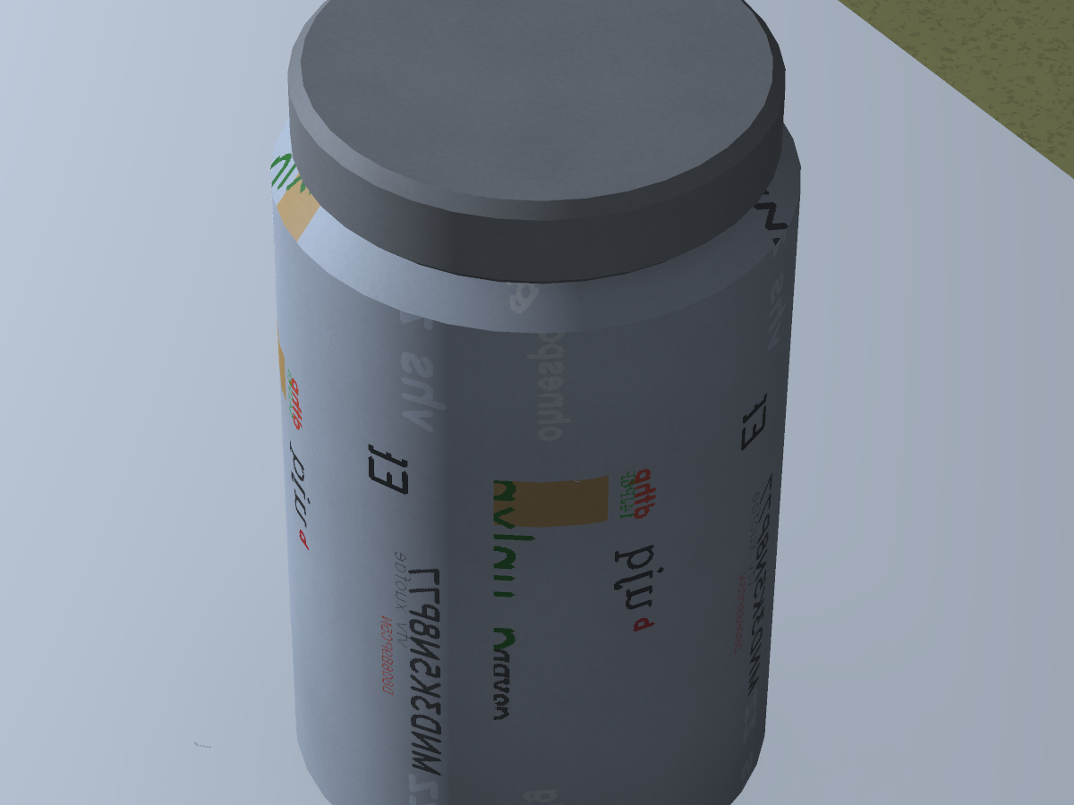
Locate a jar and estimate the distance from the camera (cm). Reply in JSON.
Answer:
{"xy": [533, 395], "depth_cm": 55.6}

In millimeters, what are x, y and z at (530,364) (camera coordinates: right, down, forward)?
(-1, -6, 552)

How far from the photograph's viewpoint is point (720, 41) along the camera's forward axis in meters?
0.57

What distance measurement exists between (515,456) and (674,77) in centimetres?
6.1

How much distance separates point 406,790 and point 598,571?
60mm

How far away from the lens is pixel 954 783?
0.65 meters

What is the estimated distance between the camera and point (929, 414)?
725 mm

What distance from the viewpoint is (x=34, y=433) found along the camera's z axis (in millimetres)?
718

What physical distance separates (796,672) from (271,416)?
0.12m

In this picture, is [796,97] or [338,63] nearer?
[338,63]

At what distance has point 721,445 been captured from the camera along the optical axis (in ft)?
1.90

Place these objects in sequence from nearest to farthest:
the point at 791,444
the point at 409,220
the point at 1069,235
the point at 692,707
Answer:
the point at 409,220 < the point at 692,707 < the point at 791,444 < the point at 1069,235

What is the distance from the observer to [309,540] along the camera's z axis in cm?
60.2

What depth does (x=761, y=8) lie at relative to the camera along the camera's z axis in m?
0.83

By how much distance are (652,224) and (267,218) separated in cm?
23.8

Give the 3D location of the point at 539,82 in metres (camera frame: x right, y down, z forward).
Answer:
(0.000, -0.048, 0.562)

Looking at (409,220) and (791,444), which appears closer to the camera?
(409,220)

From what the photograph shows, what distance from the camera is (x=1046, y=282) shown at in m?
0.76
